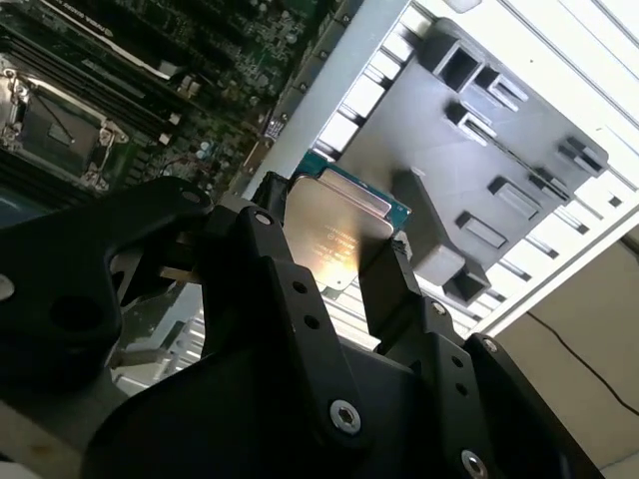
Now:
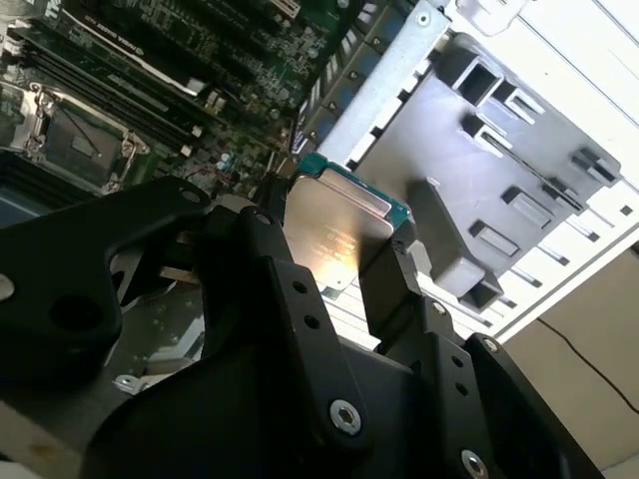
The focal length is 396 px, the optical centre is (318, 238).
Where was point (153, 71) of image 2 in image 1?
[123, 54]
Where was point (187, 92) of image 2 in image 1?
[159, 75]
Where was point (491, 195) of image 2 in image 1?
[477, 185]
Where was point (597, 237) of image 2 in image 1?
[586, 229]
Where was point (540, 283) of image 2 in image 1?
[529, 277]
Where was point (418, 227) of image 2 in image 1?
hidden
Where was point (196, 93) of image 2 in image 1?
[168, 76]
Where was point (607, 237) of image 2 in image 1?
[596, 229]
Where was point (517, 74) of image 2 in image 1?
[500, 60]
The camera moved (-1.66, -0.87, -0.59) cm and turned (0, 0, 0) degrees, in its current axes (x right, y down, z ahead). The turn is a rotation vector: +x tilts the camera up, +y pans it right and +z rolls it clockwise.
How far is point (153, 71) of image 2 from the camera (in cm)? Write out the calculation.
In image 1: (123, 54)
Lens distortion: small
Without the rotation = (123, 54) rotated by (0, 0, 0) degrees = (123, 54)
Disparity in x = 123 - 153 = -30 px
Pixels from centre = 123 - 318 = -195 px
Depth = (focal length * move right - pixels from centre * move ahead) / disparity = (396 * (-1.66) - (-195) * (-0.59)) / (-30) = (-657.36 - 115.05) / (-30) = -772.41 / (-30) = 25.7 cm
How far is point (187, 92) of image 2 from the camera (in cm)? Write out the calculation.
In image 1: (159, 75)
Lens distortion: small
Without the rotation = (159, 75) rotated by (0, 0, 0) degrees = (159, 75)
Disparity in x = 159 - 187 = -28 px
Pixels from centre = 159 - 318 = -159 px
Depth = (focal length * move right - pixels from centre * move ahead) / disparity = (396 * (-1.66) - (-159) * (-0.59)) / (-28) = (-657.36 - 93.81) / (-28) = -751.17 / (-28) = 26.8 cm
